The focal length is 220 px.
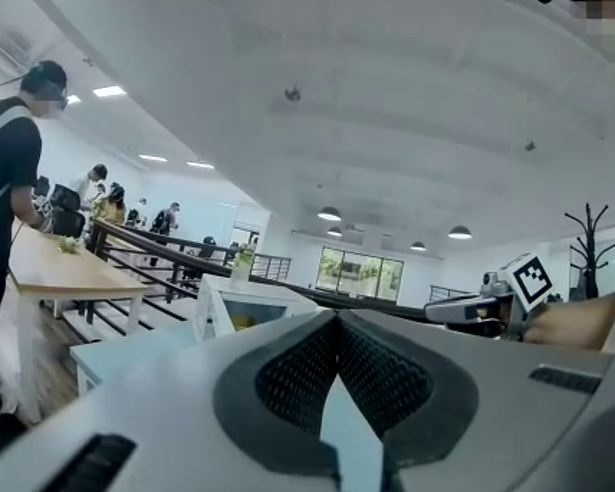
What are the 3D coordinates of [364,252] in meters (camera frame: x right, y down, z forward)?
(1.754, 0.229, 6.637)

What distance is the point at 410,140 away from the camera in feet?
10.454

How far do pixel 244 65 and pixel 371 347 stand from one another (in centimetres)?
352.1

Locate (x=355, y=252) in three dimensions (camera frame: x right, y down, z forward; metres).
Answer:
(1.482, 0.222, 6.656)

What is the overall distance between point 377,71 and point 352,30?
2.094 ft

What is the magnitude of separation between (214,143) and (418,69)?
2887mm

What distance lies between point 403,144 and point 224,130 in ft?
9.877

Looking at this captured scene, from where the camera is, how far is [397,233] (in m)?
6.295

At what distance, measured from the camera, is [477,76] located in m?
1.646

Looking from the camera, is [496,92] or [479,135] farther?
[479,135]

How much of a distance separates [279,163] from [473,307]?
16.426 feet

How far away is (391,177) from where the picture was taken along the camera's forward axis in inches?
181.07

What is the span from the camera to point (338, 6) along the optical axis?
1.385 meters

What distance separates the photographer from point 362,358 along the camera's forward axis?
0.093 metres

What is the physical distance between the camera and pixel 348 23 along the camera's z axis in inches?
61.73

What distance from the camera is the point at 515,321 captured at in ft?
0.692

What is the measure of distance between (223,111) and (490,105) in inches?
147.37

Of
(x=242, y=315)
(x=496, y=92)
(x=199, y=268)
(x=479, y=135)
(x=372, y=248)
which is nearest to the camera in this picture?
(x=242, y=315)

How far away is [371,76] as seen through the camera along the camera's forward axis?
2.220 meters

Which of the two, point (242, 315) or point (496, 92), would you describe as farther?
point (496, 92)

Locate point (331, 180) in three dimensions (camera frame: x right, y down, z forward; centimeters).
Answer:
(59.7, -167.3, 535.0)

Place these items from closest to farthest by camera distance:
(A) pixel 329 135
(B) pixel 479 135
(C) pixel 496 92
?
(C) pixel 496 92 → (B) pixel 479 135 → (A) pixel 329 135

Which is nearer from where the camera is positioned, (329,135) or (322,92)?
(322,92)
